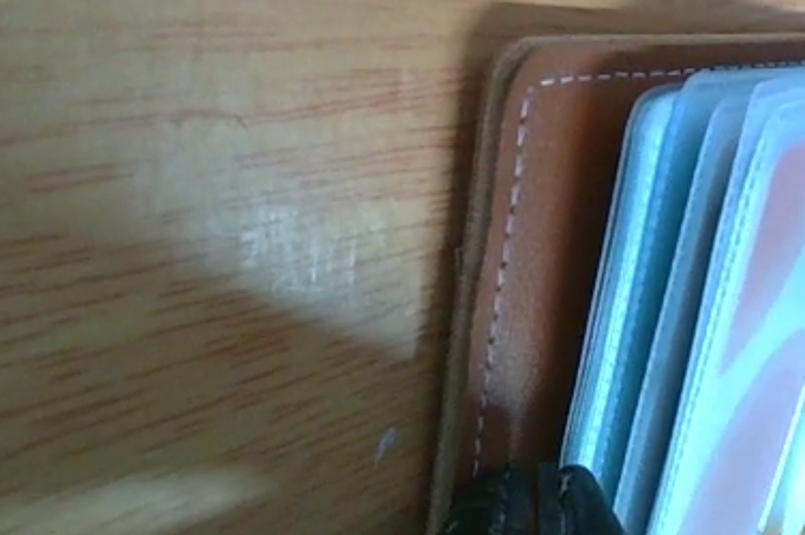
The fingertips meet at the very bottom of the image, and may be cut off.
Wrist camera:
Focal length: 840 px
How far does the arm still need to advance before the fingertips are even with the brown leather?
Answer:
0.7cm
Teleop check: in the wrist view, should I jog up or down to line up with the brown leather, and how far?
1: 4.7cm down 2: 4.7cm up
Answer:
2
